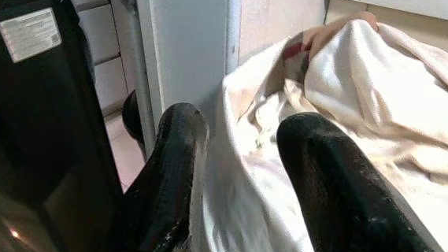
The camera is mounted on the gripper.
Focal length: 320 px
To fit around the matt paper label, the fingers should spread six centimetres.
The matt paper label is at a depth of thirty-seven centimetres.
